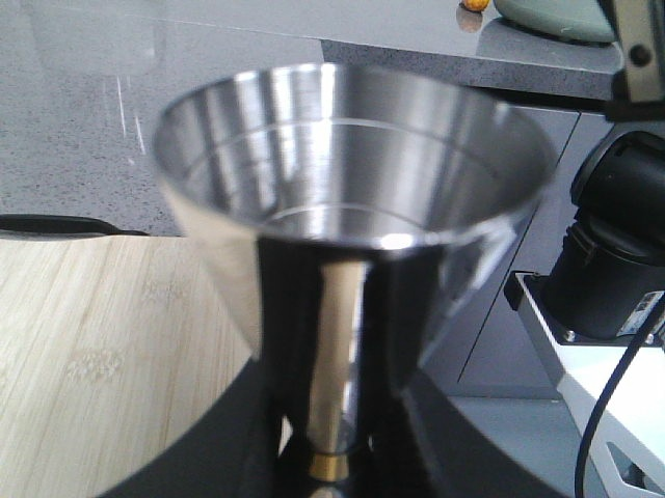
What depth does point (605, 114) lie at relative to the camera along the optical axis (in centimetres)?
11.6

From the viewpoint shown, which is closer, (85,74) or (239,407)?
(239,407)

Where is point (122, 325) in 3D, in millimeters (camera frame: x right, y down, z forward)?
(-91, 42, 223)

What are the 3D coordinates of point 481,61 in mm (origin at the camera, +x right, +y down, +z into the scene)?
(205, -231, 713)

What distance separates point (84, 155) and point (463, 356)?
3.297 feet

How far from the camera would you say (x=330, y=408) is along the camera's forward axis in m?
0.075

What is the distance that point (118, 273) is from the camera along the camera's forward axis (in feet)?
0.813

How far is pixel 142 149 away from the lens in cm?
38.0

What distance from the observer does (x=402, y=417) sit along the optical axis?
7.7 cm

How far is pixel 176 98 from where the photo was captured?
0.456 m

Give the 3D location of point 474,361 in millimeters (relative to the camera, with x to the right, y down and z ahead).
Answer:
(329, 311, 1199)

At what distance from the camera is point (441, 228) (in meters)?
0.112

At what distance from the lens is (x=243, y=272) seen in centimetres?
6.2

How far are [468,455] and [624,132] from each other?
37.3cm

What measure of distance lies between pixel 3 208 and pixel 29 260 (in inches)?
3.19

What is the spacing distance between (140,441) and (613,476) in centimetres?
37.6

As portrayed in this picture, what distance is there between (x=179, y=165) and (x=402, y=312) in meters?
0.047

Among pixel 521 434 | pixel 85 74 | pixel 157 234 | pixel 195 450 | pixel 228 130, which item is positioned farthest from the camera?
pixel 521 434

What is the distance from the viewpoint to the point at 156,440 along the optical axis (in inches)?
7.21

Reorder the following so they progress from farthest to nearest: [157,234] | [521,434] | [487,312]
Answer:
[521,434], [487,312], [157,234]

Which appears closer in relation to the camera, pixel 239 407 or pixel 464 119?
pixel 239 407

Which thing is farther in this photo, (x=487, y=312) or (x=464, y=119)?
(x=487, y=312)
